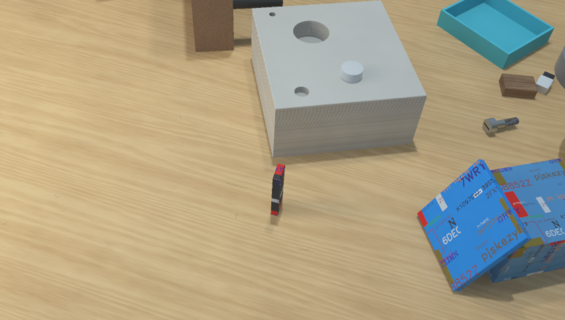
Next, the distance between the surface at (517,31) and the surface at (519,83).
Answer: 4.3 inches
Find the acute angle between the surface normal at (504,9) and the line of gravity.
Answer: 90°
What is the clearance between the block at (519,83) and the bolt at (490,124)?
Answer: 1.6 inches
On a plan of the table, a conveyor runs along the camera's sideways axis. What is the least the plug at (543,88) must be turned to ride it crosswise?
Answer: 32°
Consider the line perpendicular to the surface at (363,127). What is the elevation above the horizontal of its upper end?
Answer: 0°
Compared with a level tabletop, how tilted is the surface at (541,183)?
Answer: 0°
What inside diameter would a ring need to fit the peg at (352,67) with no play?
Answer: 0.8 inches
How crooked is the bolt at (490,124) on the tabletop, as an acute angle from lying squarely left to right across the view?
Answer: 16°
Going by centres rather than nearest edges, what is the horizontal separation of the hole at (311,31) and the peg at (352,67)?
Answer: 2.8 inches
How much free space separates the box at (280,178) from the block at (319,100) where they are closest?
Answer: 2.0 inches
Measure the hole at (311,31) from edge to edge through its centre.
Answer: 1.4 inches
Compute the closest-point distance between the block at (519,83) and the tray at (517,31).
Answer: 0.8 inches
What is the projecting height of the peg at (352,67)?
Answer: 0.4 inches
